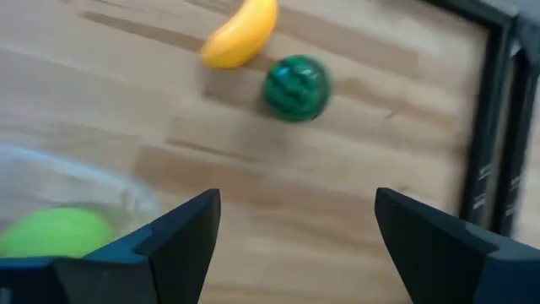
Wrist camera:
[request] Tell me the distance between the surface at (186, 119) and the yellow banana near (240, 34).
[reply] The real-world distance between the surface at (186, 119) and the yellow banana near (240, 34) is approximately 9 centimetres.
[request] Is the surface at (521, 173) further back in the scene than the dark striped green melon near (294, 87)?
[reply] yep
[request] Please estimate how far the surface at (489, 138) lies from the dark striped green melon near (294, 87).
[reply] Measured in 3D, the distance from the surface at (489, 138) to the dark striped green melon near (294, 87) is 27 centimetres.
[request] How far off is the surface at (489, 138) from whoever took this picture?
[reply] The surface at (489, 138) is at a depth of 34 centimetres.
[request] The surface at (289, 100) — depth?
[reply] Judging by eye, the surface at (289, 100) is 25 centimetres from the camera.
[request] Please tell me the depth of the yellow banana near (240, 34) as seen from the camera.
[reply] Relative to the camera, the yellow banana near (240, 34) sits at a depth of 24 centimetres.
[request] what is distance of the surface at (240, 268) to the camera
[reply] Along the camera's viewing axis, the surface at (240, 268) is 27 centimetres out.
